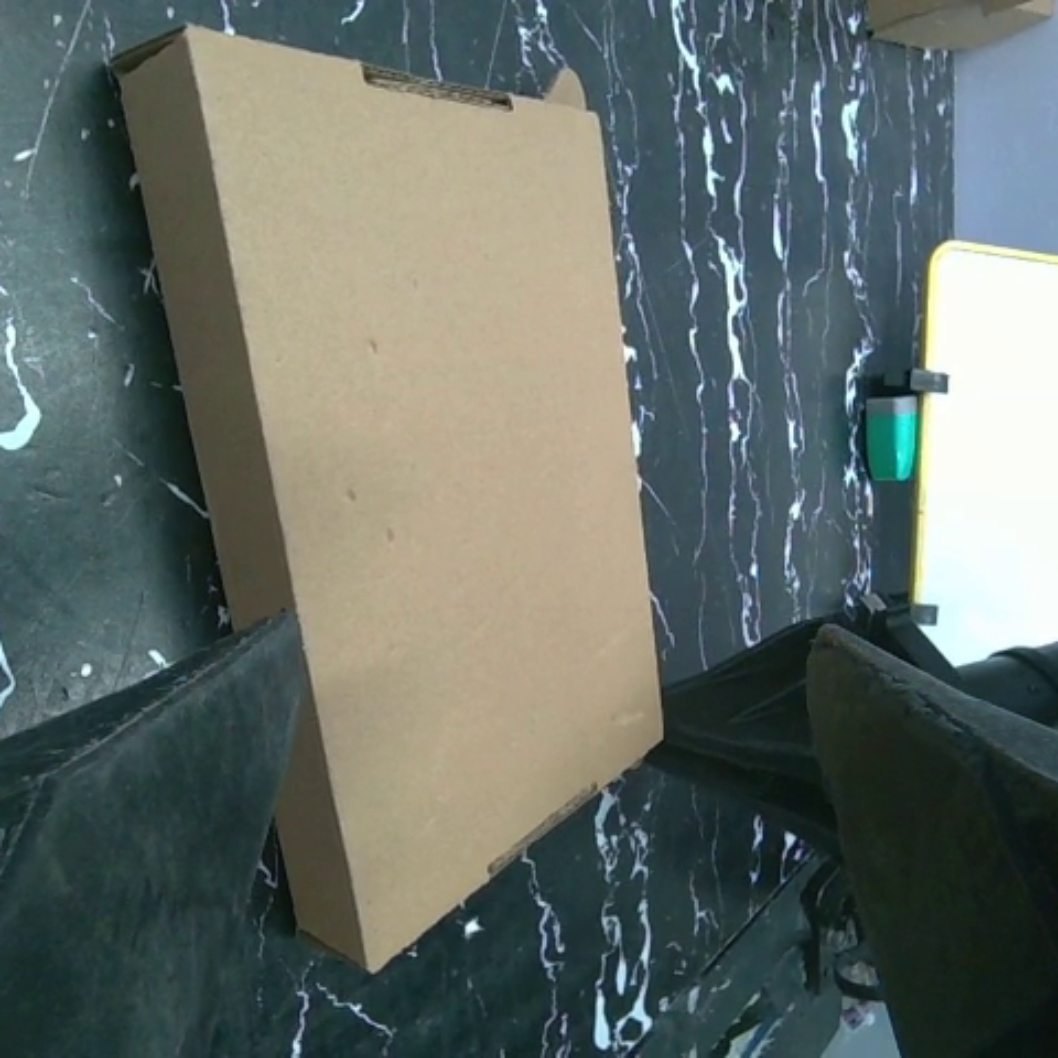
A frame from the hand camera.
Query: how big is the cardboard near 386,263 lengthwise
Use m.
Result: 0.20 meters
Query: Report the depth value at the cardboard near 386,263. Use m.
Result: 0.19 meters
